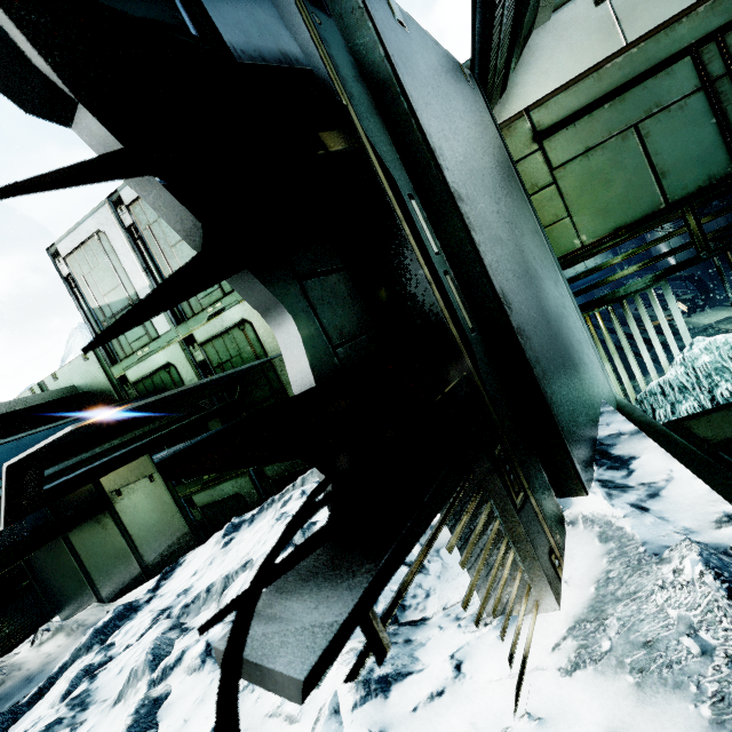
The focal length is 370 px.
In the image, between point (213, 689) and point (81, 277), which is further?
point (81, 277)

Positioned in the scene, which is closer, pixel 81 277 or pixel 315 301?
pixel 315 301

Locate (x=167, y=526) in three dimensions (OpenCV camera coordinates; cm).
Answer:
(-403, 327, 744)

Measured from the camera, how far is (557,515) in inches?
59.0

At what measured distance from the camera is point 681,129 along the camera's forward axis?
13.1 feet

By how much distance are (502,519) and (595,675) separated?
0.45m

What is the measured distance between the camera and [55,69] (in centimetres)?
71

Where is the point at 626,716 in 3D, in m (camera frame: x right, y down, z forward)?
(0.62, 0.84, 0.88)

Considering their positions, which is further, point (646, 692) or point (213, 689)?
point (213, 689)

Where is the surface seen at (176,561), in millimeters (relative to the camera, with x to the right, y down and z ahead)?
(-3915, 4034, 7570)

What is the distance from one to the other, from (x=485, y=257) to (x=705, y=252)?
4386mm

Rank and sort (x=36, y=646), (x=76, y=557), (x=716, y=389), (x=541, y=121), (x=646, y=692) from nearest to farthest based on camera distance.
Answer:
(x=646, y=692), (x=716, y=389), (x=541, y=121), (x=36, y=646), (x=76, y=557)

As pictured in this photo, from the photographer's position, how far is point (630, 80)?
4.01m

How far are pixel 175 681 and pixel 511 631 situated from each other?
7.35 feet

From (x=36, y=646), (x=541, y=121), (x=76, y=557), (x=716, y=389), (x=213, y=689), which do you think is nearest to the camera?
(x=213, y=689)

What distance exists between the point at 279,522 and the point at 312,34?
13.4ft

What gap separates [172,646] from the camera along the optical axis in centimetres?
275

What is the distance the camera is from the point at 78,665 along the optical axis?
4551mm

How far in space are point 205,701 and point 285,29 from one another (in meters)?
2.99

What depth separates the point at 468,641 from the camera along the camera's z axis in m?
1.38

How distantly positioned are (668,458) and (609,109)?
4.34 m

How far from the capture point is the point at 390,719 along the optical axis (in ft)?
4.15

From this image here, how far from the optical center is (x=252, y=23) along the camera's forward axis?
0.96 m
